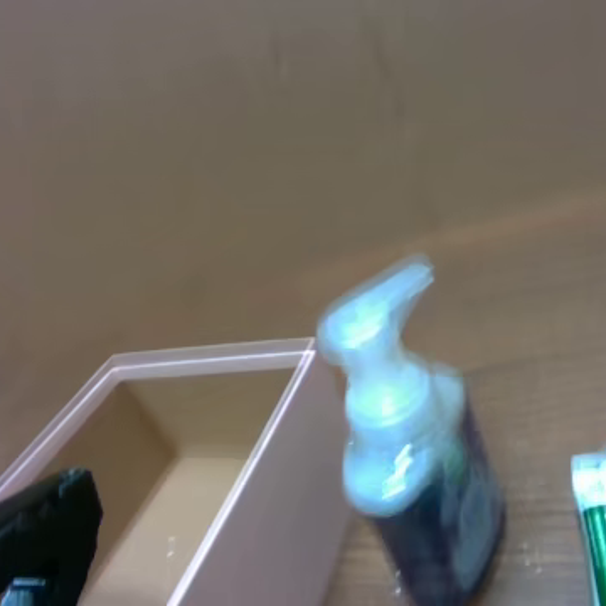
### Where is the bottle at (419, 482) left-right relative to the gripper fingers, and how far? Tell me briefly.
Maybe 1.1in to the right.

### Would a 2.4in advance of the TCP along its approach vector fall short of the bottle at (419, 482)? True or false?
True.

